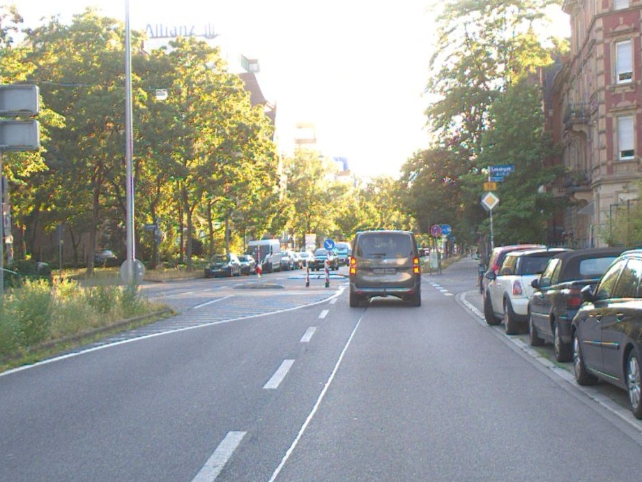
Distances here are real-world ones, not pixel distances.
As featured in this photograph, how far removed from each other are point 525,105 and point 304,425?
193 feet

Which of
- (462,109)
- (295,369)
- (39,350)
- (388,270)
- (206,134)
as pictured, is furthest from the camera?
(462,109)

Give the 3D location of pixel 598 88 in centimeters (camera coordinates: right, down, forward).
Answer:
(1391, -728, 5573)

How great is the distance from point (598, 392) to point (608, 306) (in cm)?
104

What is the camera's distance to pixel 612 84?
54904 mm

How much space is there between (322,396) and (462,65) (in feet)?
208

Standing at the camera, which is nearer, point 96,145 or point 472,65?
point 96,145

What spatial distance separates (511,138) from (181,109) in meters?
19.9

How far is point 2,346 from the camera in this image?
1500 cm

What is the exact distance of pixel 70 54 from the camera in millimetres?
69263

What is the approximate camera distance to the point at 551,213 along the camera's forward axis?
2627 inches

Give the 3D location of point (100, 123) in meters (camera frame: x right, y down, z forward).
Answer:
(-11.88, -6.08, 61.59)

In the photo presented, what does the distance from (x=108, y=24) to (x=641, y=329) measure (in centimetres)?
6111

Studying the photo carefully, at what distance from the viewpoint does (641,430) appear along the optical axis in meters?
9.61

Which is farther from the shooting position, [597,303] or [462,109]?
[462,109]

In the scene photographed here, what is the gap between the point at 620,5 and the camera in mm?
54648

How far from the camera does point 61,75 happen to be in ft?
206

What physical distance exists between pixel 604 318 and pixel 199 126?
59.3 m

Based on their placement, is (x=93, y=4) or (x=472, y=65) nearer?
(x=93, y=4)

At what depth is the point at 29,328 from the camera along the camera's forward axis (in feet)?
52.7

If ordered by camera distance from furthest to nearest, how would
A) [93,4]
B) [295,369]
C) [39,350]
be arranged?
[93,4], [39,350], [295,369]

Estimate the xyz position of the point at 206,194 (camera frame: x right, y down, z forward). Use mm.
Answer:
(-7951, -3099, 79402)

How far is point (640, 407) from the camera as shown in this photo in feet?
32.7
